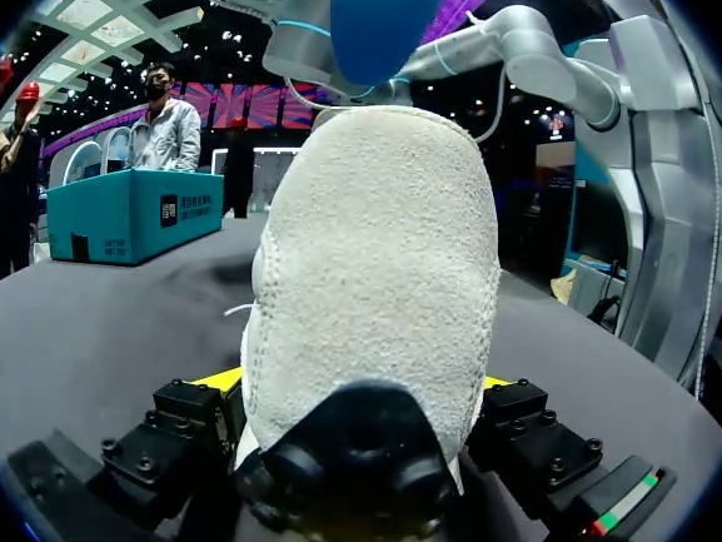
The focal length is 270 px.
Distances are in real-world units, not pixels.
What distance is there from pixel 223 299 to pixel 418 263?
0.764 ft

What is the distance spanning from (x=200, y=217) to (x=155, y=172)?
0.20m

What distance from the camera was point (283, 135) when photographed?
16.620 ft

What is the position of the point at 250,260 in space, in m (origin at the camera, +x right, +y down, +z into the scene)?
(-0.165, -0.015, 0.373)

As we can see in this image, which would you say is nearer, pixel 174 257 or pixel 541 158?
pixel 174 257

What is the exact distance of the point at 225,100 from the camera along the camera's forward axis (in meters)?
4.32

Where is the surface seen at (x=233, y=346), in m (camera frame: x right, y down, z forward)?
(-0.089, 0.052, 0.165)

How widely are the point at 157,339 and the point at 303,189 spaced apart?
17.9cm

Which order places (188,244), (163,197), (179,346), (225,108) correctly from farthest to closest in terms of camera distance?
1. (225,108)
2. (188,244)
3. (163,197)
4. (179,346)

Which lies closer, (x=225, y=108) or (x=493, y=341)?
(x=493, y=341)

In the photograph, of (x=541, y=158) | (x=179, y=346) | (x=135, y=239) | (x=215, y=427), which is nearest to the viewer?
(x=215, y=427)

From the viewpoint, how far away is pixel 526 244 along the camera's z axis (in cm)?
387.0

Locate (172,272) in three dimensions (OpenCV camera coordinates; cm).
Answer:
(-24.9, 0.0, 28.6)

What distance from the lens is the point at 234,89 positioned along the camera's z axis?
427.5 centimetres

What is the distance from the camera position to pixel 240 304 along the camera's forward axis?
0.23m

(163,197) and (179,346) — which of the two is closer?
(179,346)

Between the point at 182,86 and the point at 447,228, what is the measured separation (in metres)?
6.71

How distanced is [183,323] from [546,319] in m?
0.37

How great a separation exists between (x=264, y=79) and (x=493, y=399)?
6.44 meters

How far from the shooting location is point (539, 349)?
0.611ft

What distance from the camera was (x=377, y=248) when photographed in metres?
0.06

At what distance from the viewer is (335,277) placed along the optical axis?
5.5 centimetres

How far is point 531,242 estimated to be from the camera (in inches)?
148.09
